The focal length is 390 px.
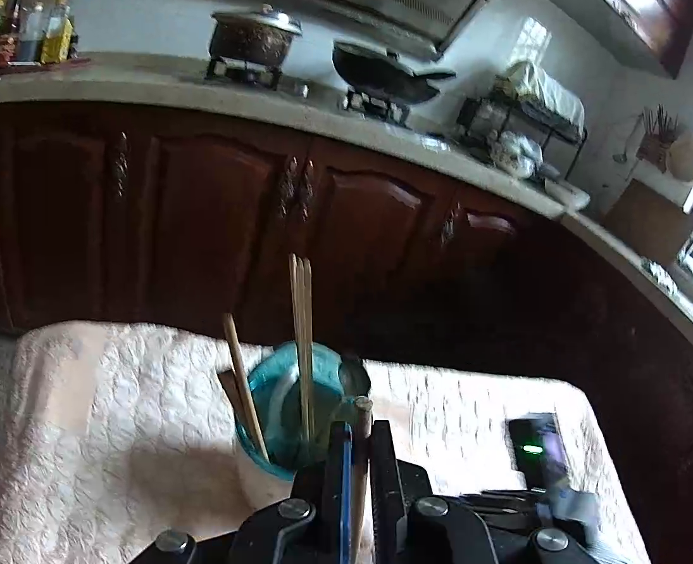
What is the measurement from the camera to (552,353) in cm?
103.8

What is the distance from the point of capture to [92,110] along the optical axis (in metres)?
0.662

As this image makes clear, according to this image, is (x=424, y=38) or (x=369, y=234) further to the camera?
(x=424, y=38)

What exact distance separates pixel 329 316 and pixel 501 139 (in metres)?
0.877

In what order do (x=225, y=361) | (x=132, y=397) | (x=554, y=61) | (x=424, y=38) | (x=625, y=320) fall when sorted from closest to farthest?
(x=132, y=397) < (x=225, y=361) < (x=625, y=320) < (x=424, y=38) < (x=554, y=61)

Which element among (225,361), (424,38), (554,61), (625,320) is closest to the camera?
(225,361)

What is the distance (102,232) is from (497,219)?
42.11 inches

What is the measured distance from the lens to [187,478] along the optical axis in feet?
1.080

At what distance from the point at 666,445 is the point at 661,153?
4.031ft

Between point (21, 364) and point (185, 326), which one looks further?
point (185, 326)

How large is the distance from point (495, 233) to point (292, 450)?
38.00 inches

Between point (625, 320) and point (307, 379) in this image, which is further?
point (625, 320)

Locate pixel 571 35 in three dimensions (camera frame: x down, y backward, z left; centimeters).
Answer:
(-114.4, -126.1, -97.3)

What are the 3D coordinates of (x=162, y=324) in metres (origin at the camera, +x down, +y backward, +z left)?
(0.109, -1.017, 0.526)

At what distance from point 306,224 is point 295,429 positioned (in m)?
0.686

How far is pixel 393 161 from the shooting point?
0.913 metres

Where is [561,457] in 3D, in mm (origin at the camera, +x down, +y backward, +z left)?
(128, -239, -164)

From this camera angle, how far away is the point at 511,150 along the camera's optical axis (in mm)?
1155

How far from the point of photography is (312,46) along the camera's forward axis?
3.874 ft

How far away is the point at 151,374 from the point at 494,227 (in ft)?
3.251

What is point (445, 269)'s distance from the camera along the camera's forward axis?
112.5 cm

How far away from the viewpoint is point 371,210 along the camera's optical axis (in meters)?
0.976

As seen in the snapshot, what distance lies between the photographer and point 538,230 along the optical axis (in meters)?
1.120
